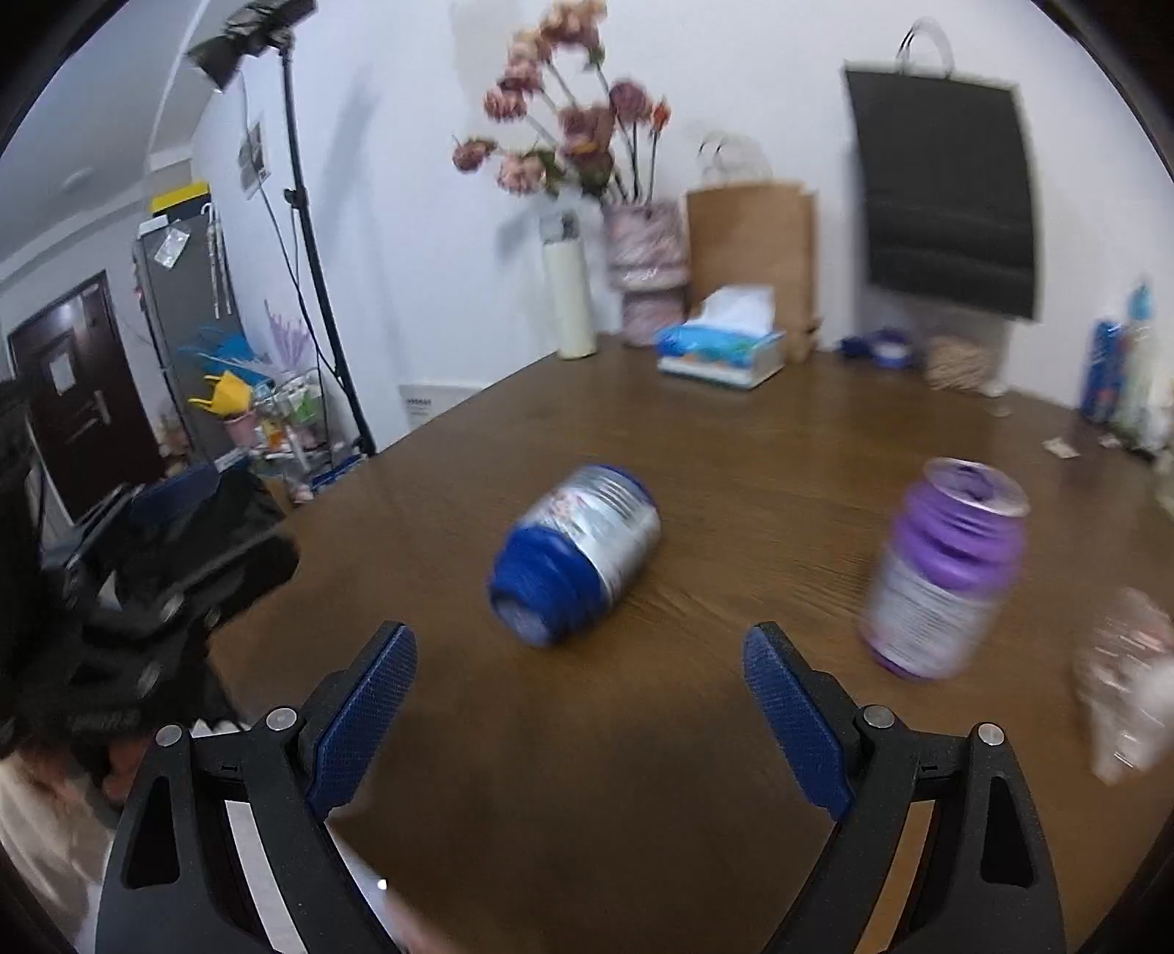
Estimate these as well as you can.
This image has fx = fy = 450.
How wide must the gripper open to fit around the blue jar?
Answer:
64 mm
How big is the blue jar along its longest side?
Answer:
105 mm
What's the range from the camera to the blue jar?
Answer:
209 mm
